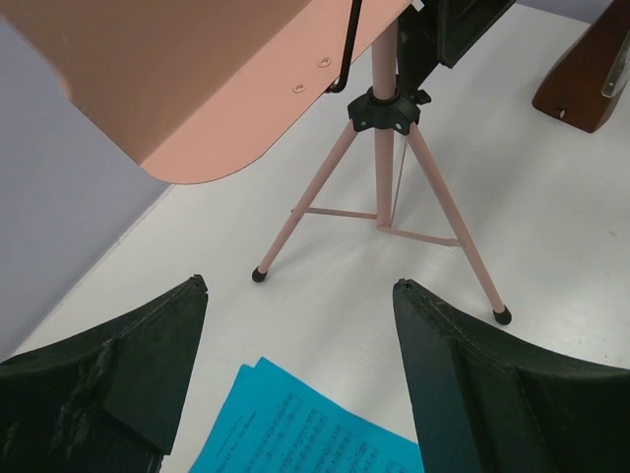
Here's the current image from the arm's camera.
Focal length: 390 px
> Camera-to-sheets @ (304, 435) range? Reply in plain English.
47.7 cm.
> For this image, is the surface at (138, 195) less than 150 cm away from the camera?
Yep
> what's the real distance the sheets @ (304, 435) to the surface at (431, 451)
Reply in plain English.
About 41.7 cm, straight-line.
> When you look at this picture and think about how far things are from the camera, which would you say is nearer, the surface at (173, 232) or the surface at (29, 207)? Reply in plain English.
The surface at (29, 207) is the nearer one.
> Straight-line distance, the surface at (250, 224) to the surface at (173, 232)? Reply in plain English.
Around 13.2 cm.
